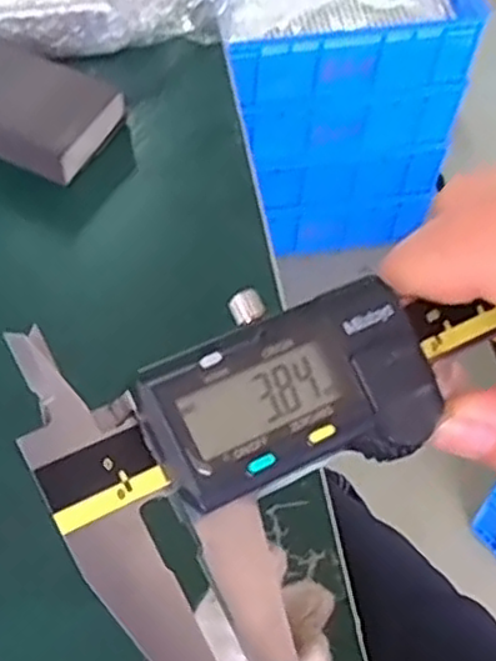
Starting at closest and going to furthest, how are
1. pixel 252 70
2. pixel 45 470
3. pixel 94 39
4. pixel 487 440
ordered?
pixel 45 470
pixel 487 440
pixel 94 39
pixel 252 70

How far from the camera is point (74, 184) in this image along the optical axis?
1.662 feet

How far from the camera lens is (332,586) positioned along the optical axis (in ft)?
1.125

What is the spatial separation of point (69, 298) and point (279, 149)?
89.8 cm

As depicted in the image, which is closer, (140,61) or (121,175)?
(121,175)

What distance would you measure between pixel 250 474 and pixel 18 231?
0.392m

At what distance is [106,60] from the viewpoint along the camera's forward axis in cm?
57.4

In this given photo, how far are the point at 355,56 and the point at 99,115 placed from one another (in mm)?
778

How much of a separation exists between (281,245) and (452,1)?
42.7 cm

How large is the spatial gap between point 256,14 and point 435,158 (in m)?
0.371

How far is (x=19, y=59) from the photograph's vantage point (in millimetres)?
506

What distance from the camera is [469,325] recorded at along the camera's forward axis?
17.8cm

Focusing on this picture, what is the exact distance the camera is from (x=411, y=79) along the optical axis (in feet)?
4.164

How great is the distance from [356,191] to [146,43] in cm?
86.9

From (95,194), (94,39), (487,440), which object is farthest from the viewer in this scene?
(94,39)

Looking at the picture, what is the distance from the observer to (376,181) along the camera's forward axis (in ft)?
4.603

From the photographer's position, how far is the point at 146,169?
518 mm

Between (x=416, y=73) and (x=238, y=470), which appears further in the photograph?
(x=416, y=73)

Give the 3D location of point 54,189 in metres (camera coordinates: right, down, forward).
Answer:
(-0.122, -0.083, 0.505)

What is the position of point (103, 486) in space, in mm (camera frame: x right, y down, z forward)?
(-27, 29, 138)

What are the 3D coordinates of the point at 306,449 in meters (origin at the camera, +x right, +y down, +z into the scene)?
(0.011, 0.023, 0.147)

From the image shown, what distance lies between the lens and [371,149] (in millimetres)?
1351

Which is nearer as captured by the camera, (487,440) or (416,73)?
(487,440)
